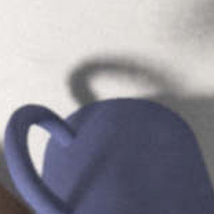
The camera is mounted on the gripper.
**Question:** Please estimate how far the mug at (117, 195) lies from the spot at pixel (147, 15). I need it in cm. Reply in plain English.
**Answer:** The distance from the mug at (117, 195) to the spot at pixel (147, 15) is 8.9 cm.

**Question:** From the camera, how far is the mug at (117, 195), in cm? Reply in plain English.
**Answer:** The mug at (117, 195) appears at a camera distance of 17.7 cm.

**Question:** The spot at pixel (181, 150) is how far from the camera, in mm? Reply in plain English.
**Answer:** The z-distance from the camera to the spot at pixel (181, 150) is 215 mm.

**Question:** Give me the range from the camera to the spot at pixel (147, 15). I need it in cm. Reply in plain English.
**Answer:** Relative to the camera, the spot at pixel (147, 15) sits at a depth of 21.9 cm.

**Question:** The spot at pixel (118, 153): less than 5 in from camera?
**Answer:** no

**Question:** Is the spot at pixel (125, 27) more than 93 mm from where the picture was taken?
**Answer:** yes

